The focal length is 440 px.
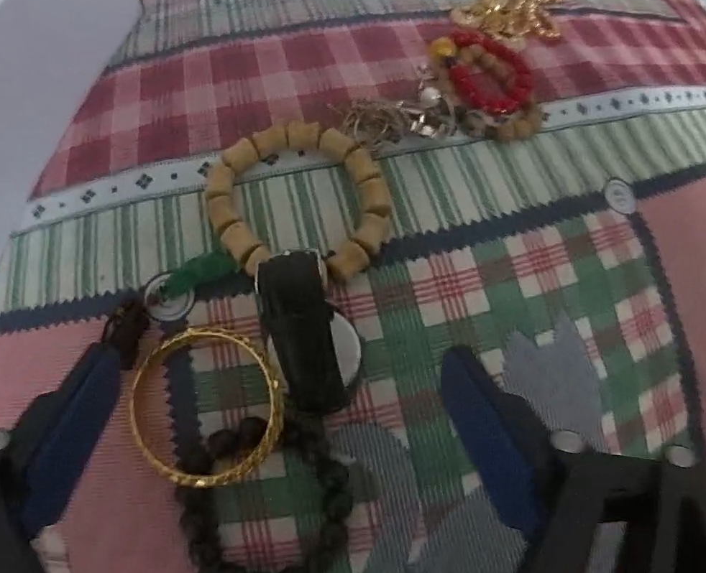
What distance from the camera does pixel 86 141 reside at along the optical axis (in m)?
0.208

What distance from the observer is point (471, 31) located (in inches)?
9.95

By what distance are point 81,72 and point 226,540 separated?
0.262m

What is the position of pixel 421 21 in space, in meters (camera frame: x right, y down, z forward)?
(0.052, -0.173, 0.257)

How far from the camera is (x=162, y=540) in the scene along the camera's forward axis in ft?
0.485

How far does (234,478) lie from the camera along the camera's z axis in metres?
0.158

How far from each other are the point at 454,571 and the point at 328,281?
0.451 feet

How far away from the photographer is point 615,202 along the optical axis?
0.215m

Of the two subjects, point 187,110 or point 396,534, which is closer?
point 396,534

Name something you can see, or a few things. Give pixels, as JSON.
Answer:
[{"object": "dark bead bracelet", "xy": [274, 508]}]

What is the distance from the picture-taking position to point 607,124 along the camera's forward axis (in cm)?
23.6

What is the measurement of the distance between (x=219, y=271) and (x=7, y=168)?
12.9 centimetres

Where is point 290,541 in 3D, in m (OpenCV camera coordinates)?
(-0.020, 0.102, 0.154)

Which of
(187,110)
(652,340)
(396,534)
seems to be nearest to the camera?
(396,534)

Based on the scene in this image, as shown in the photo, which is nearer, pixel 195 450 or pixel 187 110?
pixel 195 450

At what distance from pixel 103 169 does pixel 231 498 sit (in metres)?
0.176

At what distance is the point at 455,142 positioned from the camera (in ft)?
0.728

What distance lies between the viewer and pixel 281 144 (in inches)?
8.16
